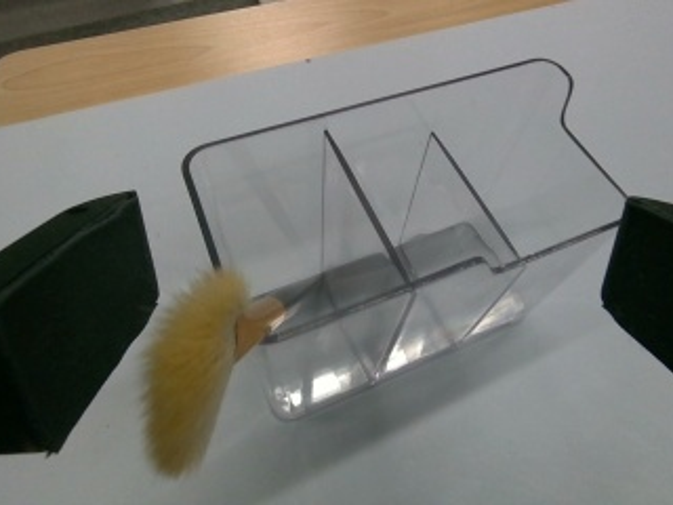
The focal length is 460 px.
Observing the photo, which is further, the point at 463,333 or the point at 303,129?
the point at 463,333

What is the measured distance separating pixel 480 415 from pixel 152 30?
0.342 meters

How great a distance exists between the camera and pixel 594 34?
328mm

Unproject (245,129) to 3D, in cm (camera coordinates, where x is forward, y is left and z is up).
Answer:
(27.2, 5.4, 7.3)

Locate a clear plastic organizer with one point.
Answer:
(255,200)

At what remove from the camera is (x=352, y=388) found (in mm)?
189

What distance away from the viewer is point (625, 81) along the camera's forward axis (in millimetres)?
305

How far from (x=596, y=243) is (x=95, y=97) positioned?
0.311 meters

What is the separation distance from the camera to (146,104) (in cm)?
27.8

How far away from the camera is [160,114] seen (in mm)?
274

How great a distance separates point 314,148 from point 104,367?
0.092m

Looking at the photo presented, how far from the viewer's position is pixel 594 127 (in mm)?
281

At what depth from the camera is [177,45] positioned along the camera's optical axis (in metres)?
0.335

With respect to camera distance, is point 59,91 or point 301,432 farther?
point 59,91

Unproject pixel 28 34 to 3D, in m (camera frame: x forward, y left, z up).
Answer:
(1.271, 0.840, 0.595)

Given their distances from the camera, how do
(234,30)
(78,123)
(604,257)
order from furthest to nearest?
(234,30) > (78,123) > (604,257)

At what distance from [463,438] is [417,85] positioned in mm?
213

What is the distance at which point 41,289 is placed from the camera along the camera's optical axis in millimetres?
63
